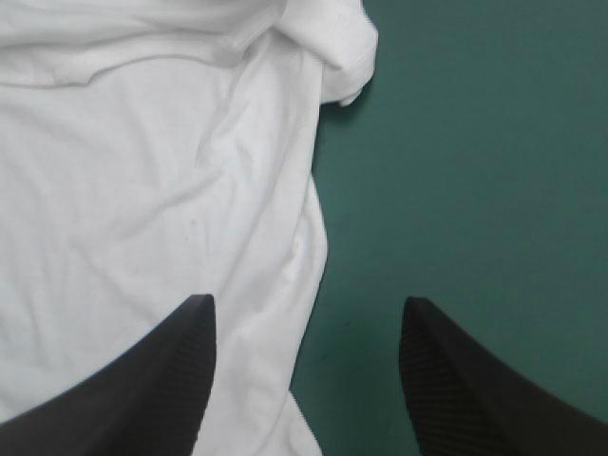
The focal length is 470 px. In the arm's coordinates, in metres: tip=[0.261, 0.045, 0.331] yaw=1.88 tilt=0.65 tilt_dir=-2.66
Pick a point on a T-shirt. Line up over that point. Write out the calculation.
T-shirt: pixel (159, 119)
Where the gripper would land: (343, 334)
Gap right in the image ≈ -0.160 m
Gap up in the image ≈ 0.181 m
Image right, in the arm's axes = (cos(yaw), sin(yaw)) = (cos(1.88), sin(1.88)) = (-0.304, 0.953)
Image up, in the arm's axes = (-sin(yaw), cos(yaw)) = (-0.953, -0.304)
Move = gap right · image right + gap up · image up = -0.160 · (-0.304, 0.953) + 0.181 · (-0.953, -0.304) = (-0.124, -0.208) m
Target = tip + move = (0.261, 0.045) + (-0.124, -0.208) = (0.137, -0.163) m
Length of the move = √((-0.124)² + (-0.208)²) = 0.242 m
Lined up to begin with (within 0.02 m)? 0.242 ≥ 0.02, so no
